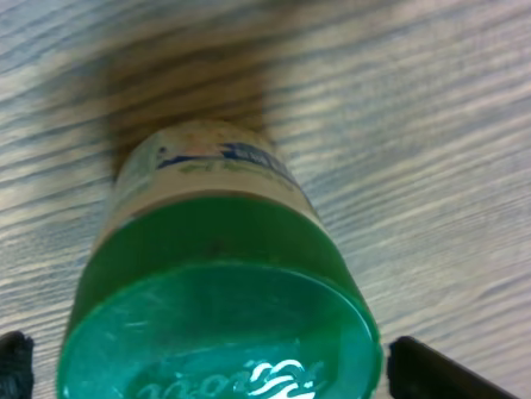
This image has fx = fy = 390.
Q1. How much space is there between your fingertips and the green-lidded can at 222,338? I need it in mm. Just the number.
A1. 27

